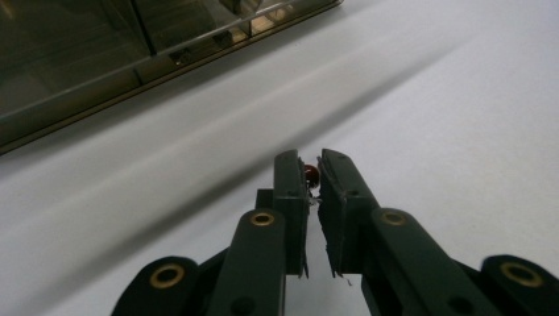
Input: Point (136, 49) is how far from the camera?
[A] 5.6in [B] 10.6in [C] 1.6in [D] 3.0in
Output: [A]
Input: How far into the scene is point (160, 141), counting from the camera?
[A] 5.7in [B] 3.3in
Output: [A]
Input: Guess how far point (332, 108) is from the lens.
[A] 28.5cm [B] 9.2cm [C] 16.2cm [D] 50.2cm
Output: [C]
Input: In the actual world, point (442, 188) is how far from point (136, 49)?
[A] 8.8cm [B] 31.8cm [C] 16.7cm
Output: [C]
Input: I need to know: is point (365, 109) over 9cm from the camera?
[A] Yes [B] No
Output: [A]
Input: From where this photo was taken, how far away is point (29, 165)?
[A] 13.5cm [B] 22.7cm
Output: [A]
